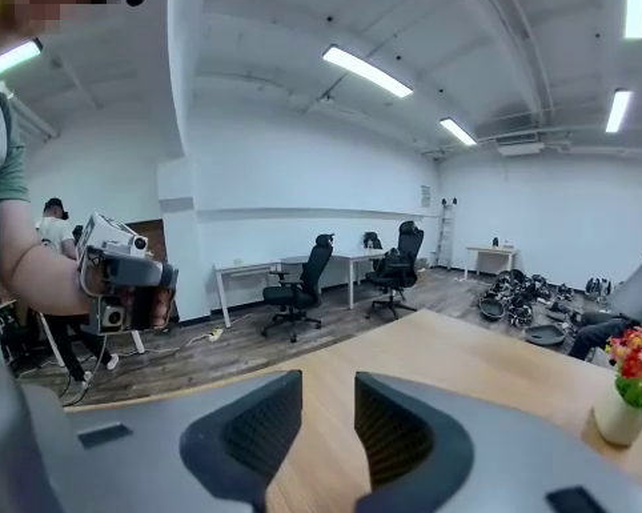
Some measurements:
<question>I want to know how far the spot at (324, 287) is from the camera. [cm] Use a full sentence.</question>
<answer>The range from the camera to the spot at (324, 287) is 364.2 centimetres.</answer>
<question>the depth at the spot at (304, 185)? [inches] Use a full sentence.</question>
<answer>Along the camera's viewing axis, the spot at (304, 185) is 125.7 inches out.</answer>
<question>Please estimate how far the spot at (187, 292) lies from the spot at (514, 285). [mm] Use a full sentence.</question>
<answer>The actual distance between the spot at (187, 292) and the spot at (514, 285) is close to 5282 millimetres.</answer>
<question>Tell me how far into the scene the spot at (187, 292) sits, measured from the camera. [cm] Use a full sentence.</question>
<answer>Seen from the camera, the spot at (187, 292) lies at a depth of 239.4 centimetres.</answer>
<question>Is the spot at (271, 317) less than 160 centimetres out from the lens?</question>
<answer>no</answer>
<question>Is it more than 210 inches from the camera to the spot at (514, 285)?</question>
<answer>no</answer>
